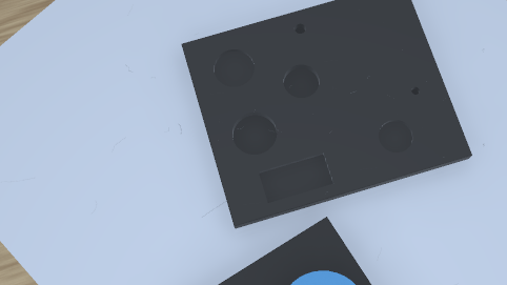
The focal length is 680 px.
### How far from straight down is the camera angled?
About 17°

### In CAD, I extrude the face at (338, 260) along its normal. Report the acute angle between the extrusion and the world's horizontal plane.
About 90°

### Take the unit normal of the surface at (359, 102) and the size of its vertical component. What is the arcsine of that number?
About 90°

